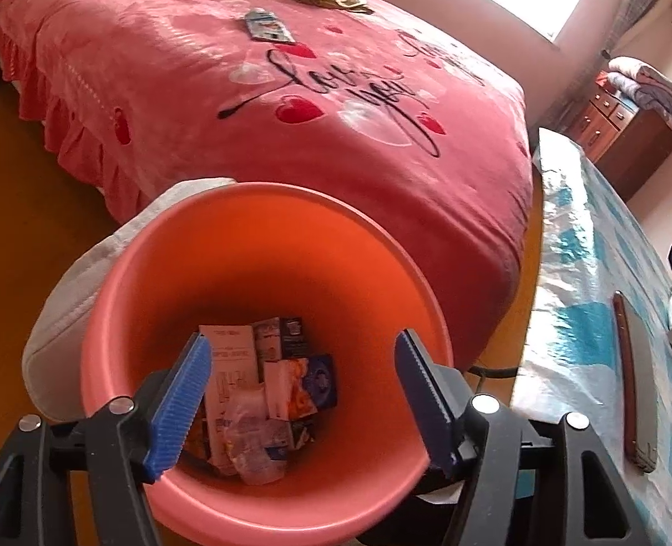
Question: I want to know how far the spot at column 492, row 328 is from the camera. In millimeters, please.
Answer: I'd say 357 millimeters.

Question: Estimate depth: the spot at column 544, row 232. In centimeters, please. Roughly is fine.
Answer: The spot at column 544, row 232 sits about 30 centimeters away.

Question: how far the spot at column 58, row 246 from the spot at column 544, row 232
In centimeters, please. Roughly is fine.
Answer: It comes to 92 centimeters.

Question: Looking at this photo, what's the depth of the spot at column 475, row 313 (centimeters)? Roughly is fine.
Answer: It's roughly 34 centimeters from the lens.

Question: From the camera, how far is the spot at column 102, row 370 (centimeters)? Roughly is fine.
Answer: I'd say 12 centimeters.

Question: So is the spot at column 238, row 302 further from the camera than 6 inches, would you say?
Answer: yes

